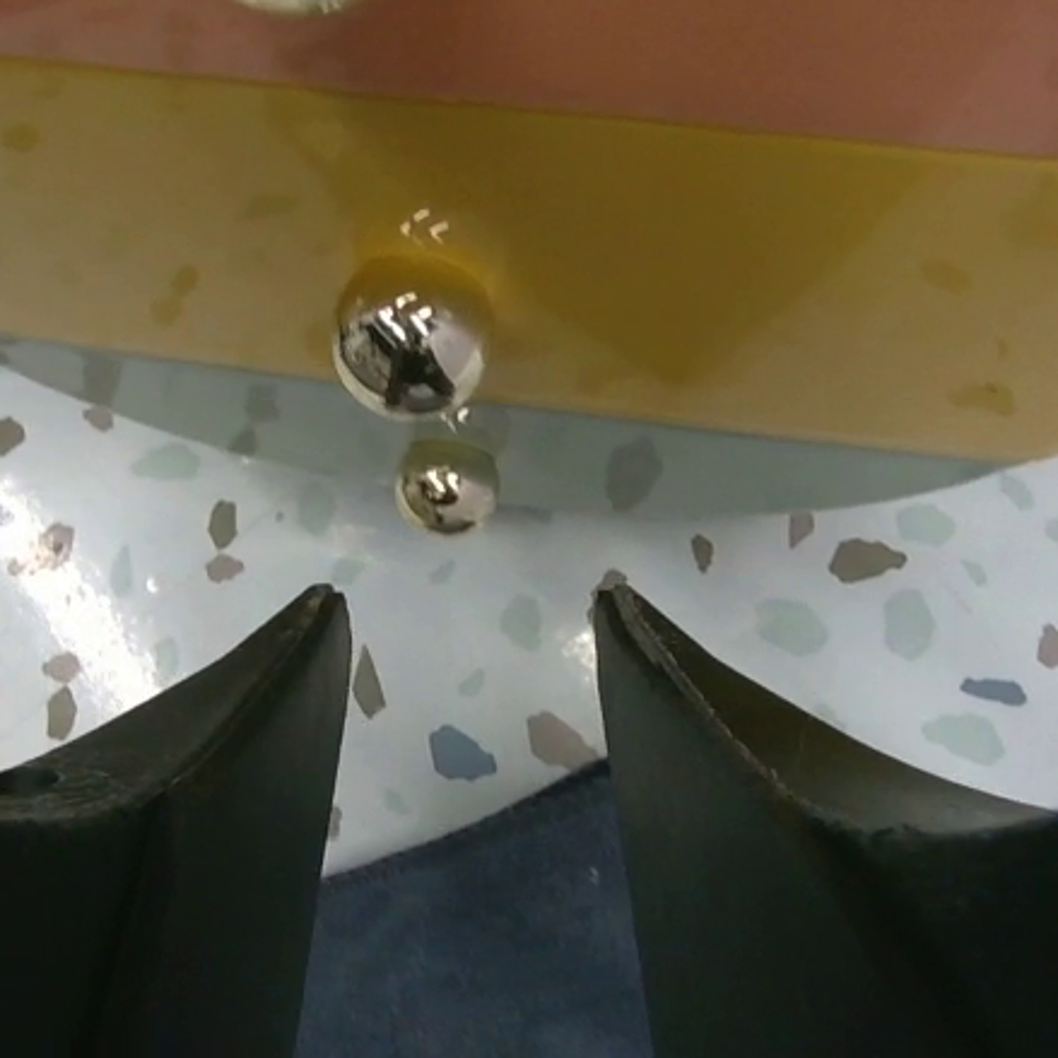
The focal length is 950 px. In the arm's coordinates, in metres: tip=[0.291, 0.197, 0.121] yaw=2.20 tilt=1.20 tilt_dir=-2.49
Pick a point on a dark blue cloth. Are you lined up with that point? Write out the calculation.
Dark blue cloth: at (483, 943)
Going straight down, the gripper lands at: (495, 690)
Error right in the image ≈ -0.003 m
Error up in the image ≈ -0.061 m
Image right, in the arm's axes = (cos(yaw), sin(yaw)) = (cos(2.20), sin(2.20)) = (-0.589, 0.808)
Image up, in the arm's axes = (-sin(yaw), cos(yaw)) = (-0.808, -0.589)
Move = error right · image right + error up · image up = -0.003 · (-0.589, 0.808) + (-0.061) · (-0.808, -0.589) = (0.051, 0.034) m
Target = tip + move = (0.291, 0.197) + (0.051, 0.034) = (0.342, 0.231) m
Length of the move = √(0.051² + 0.034²) = 0.061 m
Lined up (within 0.02 m)? 0.061 ≥ 0.02, so no
